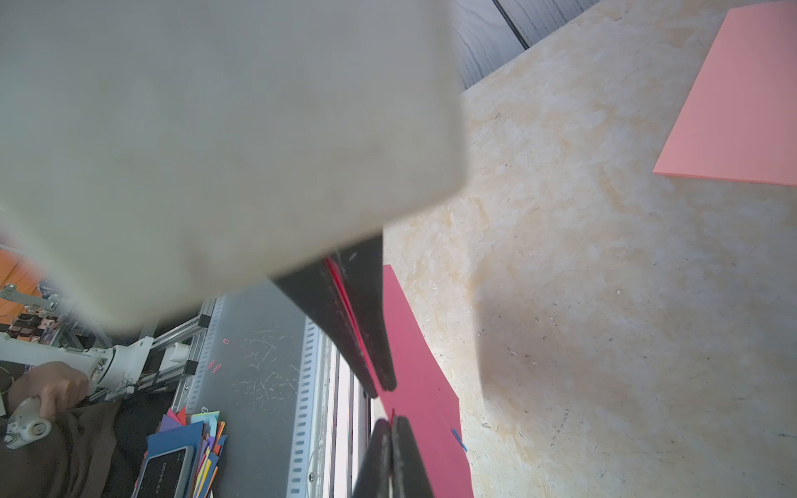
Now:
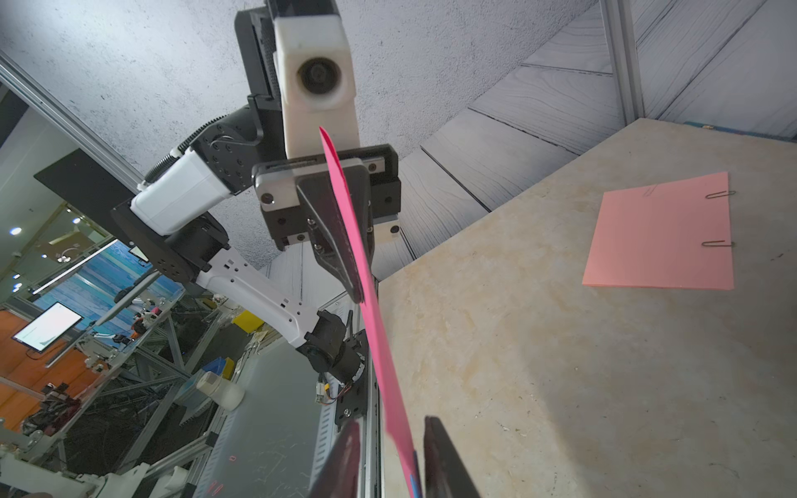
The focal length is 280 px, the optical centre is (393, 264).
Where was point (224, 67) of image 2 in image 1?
out of view
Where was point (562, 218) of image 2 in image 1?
[643, 59]
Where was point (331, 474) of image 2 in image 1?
on the gripper
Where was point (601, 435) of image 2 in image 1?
[635, 377]
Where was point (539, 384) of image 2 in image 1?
[563, 306]
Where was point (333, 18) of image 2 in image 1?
moved
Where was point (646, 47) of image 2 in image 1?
out of view
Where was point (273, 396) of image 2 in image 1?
[258, 283]
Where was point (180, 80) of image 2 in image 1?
out of view
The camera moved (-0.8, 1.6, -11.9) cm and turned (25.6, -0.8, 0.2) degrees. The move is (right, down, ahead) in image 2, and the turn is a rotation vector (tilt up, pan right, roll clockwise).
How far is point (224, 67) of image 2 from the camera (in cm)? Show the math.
Match in image 1: out of view, so can't triangulate
Depth: about 54.2 cm
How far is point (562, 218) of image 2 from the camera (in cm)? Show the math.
Match in image 1: (643, 59)
Lens distortion: small, but non-square pixels can throw off triangulation
Depth: about 52.3 cm
